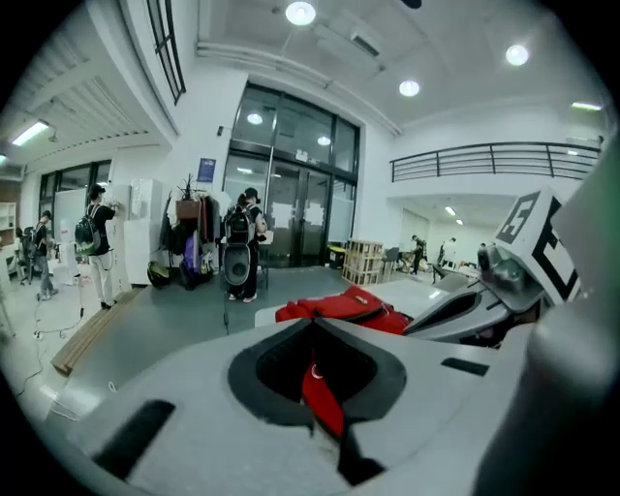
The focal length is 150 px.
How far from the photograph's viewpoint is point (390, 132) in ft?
12.701

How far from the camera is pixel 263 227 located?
5.662ft

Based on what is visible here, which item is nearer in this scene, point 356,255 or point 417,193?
point 356,255

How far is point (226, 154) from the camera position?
220.3 centimetres

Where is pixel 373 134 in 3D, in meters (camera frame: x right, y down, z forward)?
(1.984, -3.566, 3.685)

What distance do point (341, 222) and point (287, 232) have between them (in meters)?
1.626

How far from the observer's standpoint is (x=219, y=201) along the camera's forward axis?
2158 millimetres

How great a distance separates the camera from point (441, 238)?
5.250m

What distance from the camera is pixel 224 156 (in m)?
2.194

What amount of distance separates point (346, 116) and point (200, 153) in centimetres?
395.1

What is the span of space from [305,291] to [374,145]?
182.31 inches

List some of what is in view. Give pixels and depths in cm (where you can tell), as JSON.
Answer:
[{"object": "person", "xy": [242, 242], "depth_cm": 157.9}, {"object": "tabletop", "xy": [418, 292], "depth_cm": 77.5}, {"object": "red strip", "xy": [325, 401]}, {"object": "red bag", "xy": [337, 306], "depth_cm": 33.2}]

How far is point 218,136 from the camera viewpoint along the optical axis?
205.1 cm

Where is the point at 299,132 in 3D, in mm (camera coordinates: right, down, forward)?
(-250, -2868, 3064)

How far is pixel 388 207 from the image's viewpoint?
14.793 feet

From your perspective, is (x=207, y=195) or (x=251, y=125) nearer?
(x=207, y=195)

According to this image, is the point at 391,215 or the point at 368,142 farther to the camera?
the point at 391,215

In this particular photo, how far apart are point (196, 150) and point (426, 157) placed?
221.69 inches
